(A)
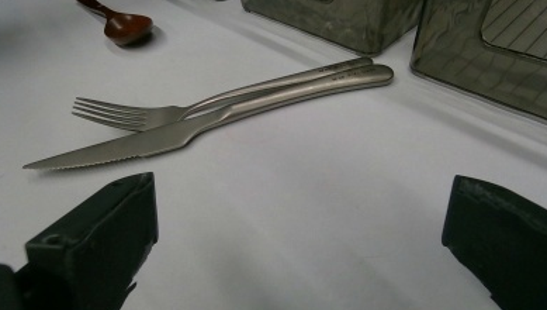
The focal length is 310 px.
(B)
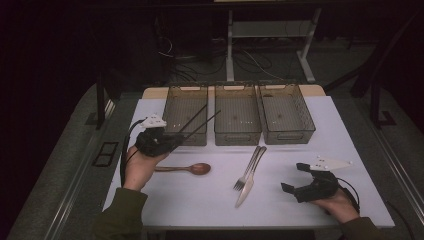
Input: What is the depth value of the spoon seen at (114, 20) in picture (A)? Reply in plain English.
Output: The camera is separated from the spoon seen at (114, 20) in picture (A) by 27.3 centimeters.
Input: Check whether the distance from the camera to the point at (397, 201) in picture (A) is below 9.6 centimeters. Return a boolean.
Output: false
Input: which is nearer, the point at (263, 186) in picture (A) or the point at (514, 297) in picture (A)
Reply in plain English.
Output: For the point at (263, 186) in picture (A) versus the point at (514, 297) in picture (A), closer to the camera is the point at (514, 297) in picture (A).
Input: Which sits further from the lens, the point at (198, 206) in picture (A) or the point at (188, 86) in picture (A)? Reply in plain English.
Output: When the point at (188, 86) in picture (A) and the point at (198, 206) in picture (A) are compared by camera distance, the farther is the point at (188, 86) in picture (A).
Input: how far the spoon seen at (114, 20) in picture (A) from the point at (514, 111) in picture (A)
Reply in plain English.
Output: Measured point to point, the spoon seen at (114, 20) in picture (A) and the point at (514, 111) in picture (A) are 30.8 centimeters apart.
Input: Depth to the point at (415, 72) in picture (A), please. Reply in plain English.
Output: The image puts the point at (415, 72) in picture (A) at a depth of 19.6 centimeters.
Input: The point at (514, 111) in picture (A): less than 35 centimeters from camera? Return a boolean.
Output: true
